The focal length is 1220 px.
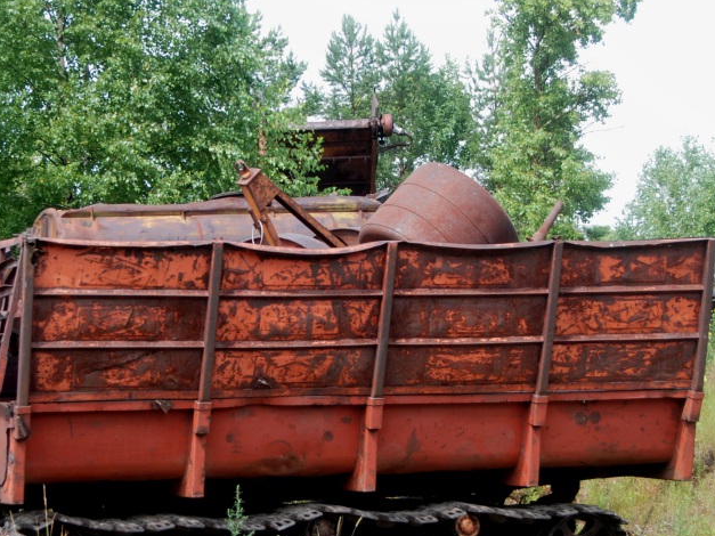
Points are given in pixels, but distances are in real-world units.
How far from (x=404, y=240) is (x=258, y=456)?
66.2 inches

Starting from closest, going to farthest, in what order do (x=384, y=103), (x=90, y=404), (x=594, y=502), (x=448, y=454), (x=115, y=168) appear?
1. (x=90, y=404)
2. (x=448, y=454)
3. (x=594, y=502)
4. (x=115, y=168)
5. (x=384, y=103)

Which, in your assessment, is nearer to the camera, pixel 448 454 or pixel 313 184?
pixel 448 454

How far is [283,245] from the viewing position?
845cm

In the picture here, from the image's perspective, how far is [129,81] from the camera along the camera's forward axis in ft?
67.2

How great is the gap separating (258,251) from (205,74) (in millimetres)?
14305

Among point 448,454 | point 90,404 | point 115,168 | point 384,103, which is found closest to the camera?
point 90,404

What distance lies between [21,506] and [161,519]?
3.28 ft

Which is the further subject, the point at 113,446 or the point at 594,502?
the point at 594,502

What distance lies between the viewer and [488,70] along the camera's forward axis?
2842 inches

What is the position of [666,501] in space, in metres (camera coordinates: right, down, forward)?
(2.83, 2.15, 11.53)

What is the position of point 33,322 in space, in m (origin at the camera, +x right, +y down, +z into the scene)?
(-1.83, 0.31, 6.81)

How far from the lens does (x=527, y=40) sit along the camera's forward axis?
45.2m

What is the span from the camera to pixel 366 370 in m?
7.92

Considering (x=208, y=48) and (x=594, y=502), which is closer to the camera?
(x=594, y=502)

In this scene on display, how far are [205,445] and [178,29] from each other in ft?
48.0

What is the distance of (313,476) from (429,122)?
6239cm

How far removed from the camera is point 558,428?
8.68m

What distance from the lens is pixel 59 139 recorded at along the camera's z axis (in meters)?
19.8

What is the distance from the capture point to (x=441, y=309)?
8.12m

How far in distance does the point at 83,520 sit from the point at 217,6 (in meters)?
15.6

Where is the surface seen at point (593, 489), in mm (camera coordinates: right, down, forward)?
(2270, 2148, 12049)

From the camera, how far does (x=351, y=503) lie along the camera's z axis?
340 inches
